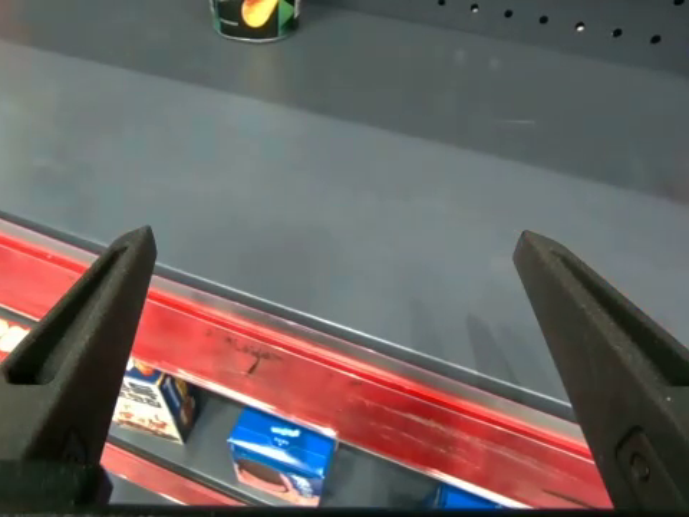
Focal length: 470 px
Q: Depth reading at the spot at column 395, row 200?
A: From the viewpoint of this photo, the spot at column 395, row 200 is 0.254 meters away.
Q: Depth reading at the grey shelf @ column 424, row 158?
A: From the viewpoint of this photo, the grey shelf @ column 424, row 158 is 0.277 meters away.
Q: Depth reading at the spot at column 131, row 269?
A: From the viewpoint of this photo, the spot at column 131, row 269 is 0.100 meters away.
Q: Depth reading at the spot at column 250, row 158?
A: From the viewpoint of this photo, the spot at column 250, row 158 is 0.259 meters away.
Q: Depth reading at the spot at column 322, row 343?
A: From the viewpoint of this photo, the spot at column 322, row 343 is 0.199 meters away.
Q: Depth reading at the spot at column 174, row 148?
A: From the viewpoint of this photo, the spot at column 174, row 148 is 0.258 meters away.
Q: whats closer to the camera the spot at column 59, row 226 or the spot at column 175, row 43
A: Comparing how far the spot at column 59, row 226 and the spot at column 175, row 43 are from the camera, the nearer is the spot at column 59, row 226.
